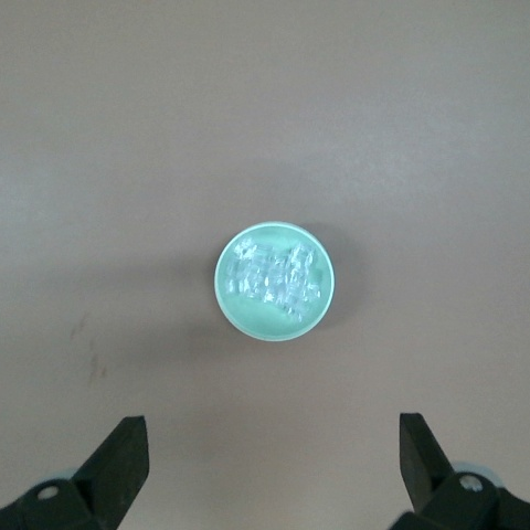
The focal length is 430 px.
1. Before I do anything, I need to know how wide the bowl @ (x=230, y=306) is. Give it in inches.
approx. 5.4 inches
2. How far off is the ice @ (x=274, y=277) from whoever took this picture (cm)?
approx. 51.0 centimetres
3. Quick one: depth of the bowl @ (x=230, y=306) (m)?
approx. 0.498 metres
